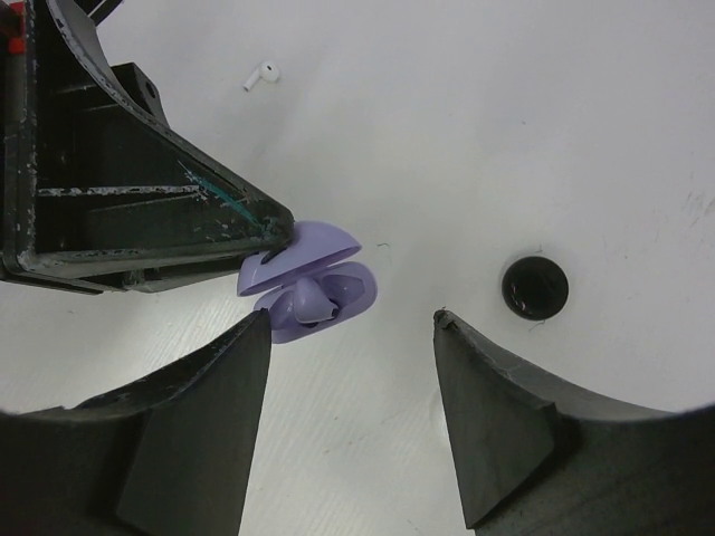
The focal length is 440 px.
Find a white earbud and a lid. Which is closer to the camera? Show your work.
White earbud: pixel (266, 72), depth ≈ 35.0 cm
Lid: pixel (321, 245), depth ≈ 14.6 cm
Compare the depths: 14.6 < 35.0
Closer: lid
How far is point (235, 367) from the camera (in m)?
0.104
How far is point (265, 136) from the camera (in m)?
0.350
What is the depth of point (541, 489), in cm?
6.6
